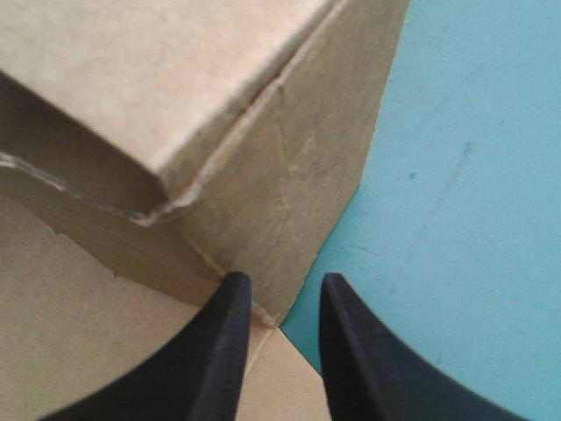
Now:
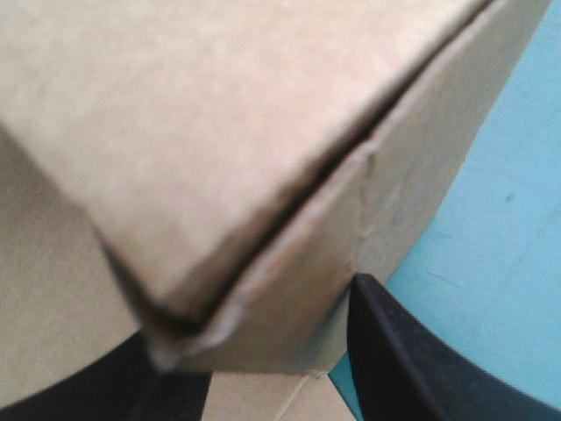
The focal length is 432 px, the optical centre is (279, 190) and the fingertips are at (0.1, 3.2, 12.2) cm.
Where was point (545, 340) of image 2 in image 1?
[448, 290]
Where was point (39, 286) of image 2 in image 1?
out of view
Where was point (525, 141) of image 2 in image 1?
[422, 127]
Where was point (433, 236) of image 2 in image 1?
[353, 213]
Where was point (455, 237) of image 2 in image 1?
[371, 213]
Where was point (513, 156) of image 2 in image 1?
[412, 140]
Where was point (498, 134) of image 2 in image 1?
[398, 122]
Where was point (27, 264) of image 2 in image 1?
out of view
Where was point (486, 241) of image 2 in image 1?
[397, 214]
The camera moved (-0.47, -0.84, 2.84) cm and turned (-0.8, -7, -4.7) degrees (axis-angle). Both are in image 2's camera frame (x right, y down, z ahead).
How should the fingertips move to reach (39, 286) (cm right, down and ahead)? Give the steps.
Same point in image 1: out of view, so can't triangulate
Depth: about 26.5 cm
Right of the camera: about -14.6 cm
Down from the camera: about 5.8 cm
Offset = (right, down, depth) - fingertips = (-14.6, 5.8, 26.5) - (0.1, 3.2, 12.2) = (-14.7, 2.6, 14.3) cm
Would closing now pinch that exact spot? no
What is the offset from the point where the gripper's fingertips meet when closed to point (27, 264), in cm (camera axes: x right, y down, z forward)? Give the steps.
Same point in image 1: out of view, so can't triangulate
Depth: about 27.1 cm
Right of the camera: about -15.6 cm
Down from the camera: about 4.6 cm
Offset = (right, down, depth) - fingertips = (-15.6, 4.6, 27.1) - (0.1, 3.2, 12.2) = (-15.7, 1.4, 14.9) cm
Would closing now pinch that exact spot? no
